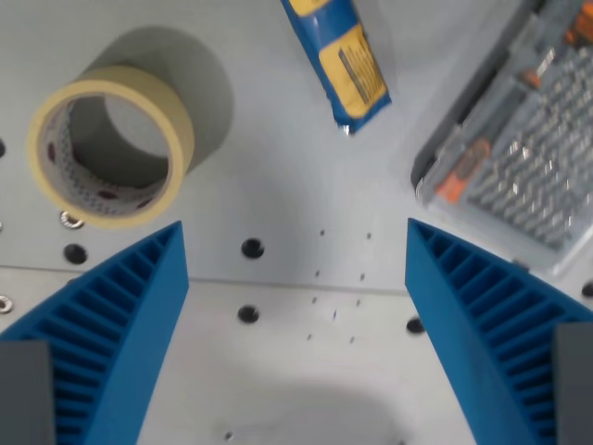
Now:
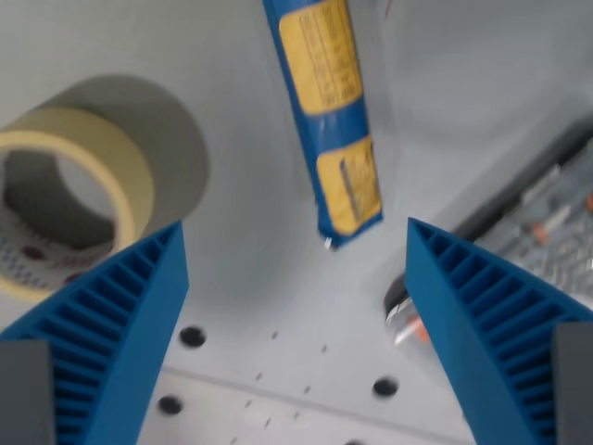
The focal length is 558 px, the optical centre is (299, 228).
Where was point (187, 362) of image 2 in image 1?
[253, 273]
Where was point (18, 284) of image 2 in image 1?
[100, 215]
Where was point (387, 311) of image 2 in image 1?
[415, 187]
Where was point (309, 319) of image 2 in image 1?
[348, 211]
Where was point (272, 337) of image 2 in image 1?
[321, 235]
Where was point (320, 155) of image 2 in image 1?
[320, 51]
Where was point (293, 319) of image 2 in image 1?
[334, 214]
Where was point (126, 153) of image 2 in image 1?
[162, 90]
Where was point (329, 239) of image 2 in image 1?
[346, 127]
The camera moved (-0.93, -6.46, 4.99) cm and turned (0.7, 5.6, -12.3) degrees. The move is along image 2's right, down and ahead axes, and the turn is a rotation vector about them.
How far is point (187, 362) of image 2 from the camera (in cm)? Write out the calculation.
Match in image 1: (253, 273)
Lens distortion: small
Without the rotation = (253, 273) rotated by (-0.7, -5.6, 12.3) degrees = (188, 264)
Parallax in y = 264 - 362 = -98 px
Pixels from centre = 264 - 228 = 36 px
Depth = (focal length * move down - pixels from centre * move ahead) / parallax = (558 * (-6.46) - 36 * 4.99) / (-98) = (-3604.68 - 179.64) / (-98) = -3784.32 / (-98) = 38.6 cm
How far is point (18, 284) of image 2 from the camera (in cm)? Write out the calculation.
Match in image 1: (100, 215)
Lens distortion: small
Without the rotation = (100, 215) rotated by (-0.7, -5.6, 12.3) degrees = (44, 172)
Parallax in y = 172 - 284 = -112 px
Pixels from centre = 172 - 228 = -56 px
Depth = (focal length * move down - pixels from centre * move ahead) / parallax = (558 * (-6.46) - (-56) * 4.99) / (-112) = (-3604.68 - (-279.44)) / (-112) = -3325.24 / (-112) = 29.7 cm
